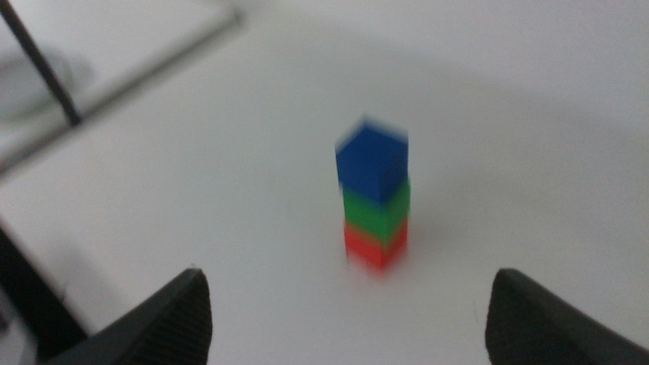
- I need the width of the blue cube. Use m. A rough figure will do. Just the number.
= 0.07
